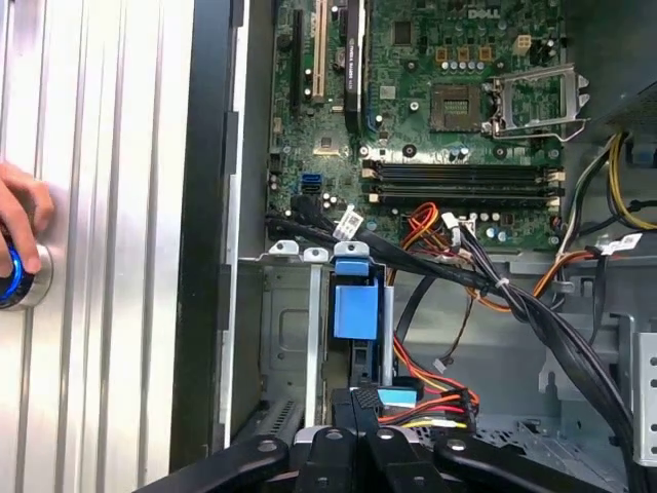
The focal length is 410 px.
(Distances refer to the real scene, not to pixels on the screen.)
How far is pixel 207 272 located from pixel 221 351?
1.54 inches

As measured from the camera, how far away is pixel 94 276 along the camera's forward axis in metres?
0.384

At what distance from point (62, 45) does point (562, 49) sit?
466 mm

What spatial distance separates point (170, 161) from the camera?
38.4 cm

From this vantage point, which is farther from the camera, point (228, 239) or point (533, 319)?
point (533, 319)

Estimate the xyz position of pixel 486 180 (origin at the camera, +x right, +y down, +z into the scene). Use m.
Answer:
(0.130, -0.057, 0.330)

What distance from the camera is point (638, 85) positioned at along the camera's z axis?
0.256m

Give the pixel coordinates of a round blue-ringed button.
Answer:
(13, 282)

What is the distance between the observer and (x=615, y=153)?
316 mm

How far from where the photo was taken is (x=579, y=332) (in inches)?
11.12

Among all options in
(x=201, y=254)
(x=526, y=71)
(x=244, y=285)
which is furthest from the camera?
(x=526, y=71)

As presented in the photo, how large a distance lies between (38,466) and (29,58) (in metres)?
0.395

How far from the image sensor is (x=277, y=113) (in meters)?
0.358

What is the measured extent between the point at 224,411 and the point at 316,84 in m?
0.268

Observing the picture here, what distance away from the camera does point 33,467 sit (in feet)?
1.236

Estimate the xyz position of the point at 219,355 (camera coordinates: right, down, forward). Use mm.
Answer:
(-51, 50, 195)

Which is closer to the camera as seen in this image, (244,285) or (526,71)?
(244,285)

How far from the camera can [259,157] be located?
0.319 meters
